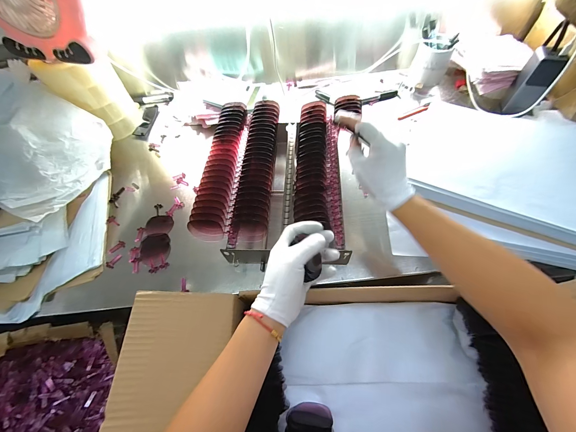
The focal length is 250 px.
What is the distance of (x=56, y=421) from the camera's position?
1.375 ft

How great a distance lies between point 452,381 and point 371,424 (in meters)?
0.133

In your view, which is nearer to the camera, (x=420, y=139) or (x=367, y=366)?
(x=367, y=366)

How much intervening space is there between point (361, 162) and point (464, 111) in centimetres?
48.4

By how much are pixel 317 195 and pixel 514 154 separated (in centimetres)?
41.0

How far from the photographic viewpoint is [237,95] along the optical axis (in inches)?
26.63

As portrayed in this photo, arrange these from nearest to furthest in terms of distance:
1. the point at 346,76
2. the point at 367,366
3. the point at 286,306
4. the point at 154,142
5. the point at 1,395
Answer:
the point at 286,306
the point at 367,366
the point at 1,395
the point at 154,142
the point at 346,76

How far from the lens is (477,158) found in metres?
0.507

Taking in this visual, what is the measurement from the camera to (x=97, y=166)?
0.517 metres

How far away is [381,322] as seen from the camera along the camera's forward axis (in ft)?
1.285

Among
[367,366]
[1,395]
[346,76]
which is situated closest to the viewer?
[367,366]

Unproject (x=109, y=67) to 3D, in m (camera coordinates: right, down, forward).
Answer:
(-0.395, -0.329, 0.558)

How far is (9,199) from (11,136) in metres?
0.132

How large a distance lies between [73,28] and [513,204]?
0.848 meters

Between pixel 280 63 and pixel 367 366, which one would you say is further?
pixel 280 63

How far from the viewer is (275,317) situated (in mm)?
291

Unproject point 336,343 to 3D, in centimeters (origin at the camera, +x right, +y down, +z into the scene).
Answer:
(7.4, 19.4, 38.4)

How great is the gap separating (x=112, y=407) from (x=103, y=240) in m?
0.309

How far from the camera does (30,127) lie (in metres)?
0.482

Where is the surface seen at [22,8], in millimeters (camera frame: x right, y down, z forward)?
(-476, -372, 451)

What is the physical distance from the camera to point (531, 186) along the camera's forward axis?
1.439 ft

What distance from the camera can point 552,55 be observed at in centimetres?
50.7

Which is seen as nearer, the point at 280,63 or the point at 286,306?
the point at 286,306
